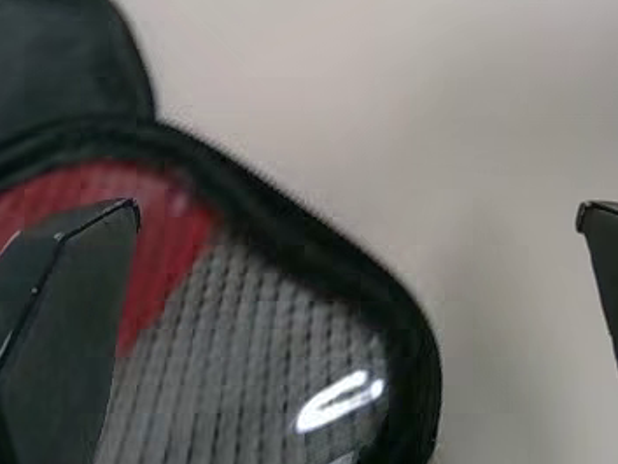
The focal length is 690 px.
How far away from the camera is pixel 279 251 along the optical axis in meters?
0.159

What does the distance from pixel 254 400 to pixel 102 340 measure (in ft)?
0.194

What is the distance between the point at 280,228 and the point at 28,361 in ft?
0.327

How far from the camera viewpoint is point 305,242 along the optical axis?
0.159 metres

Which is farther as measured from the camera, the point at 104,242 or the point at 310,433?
the point at 310,433

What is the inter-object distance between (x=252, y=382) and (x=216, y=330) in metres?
0.015

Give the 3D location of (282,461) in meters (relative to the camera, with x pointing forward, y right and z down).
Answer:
(0.132, -0.005, 0.042)

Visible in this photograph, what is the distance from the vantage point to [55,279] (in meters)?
0.071

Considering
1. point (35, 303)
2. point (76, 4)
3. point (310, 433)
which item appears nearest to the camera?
point (35, 303)

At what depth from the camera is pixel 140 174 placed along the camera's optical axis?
178 mm

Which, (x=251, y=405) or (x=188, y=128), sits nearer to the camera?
(x=251, y=405)

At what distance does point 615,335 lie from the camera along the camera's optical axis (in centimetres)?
9.6

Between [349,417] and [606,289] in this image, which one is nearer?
[606,289]

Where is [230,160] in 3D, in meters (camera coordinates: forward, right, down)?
(0.176, -0.020, -0.019)

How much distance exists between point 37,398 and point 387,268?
9.6 centimetres

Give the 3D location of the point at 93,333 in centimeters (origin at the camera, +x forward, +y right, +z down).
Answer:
(8.3, -2.6, 1.2)

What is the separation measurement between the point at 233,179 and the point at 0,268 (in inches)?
4.05

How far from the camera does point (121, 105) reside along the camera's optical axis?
19.6cm

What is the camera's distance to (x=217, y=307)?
0.153 metres

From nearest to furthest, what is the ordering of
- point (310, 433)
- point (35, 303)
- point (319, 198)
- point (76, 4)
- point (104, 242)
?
point (35, 303)
point (104, 242)
point (310, 433)
point (319, 198)
point (76, 4)

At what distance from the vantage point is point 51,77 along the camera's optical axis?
20.6 cm

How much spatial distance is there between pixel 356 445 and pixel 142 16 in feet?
0.528

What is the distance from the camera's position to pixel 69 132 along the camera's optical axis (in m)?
0.190
